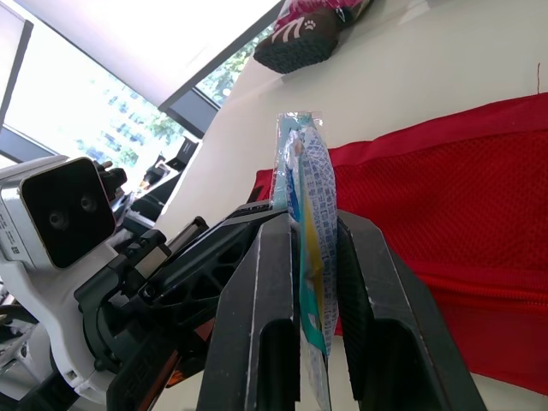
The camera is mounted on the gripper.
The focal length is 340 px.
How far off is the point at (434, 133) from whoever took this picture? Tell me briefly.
Looks like 0.258 m.
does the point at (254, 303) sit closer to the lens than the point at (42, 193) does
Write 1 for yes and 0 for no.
1
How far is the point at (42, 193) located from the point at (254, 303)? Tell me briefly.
Roughly 0.126 m.
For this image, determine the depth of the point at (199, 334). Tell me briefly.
Its depth is about 0.148 m.
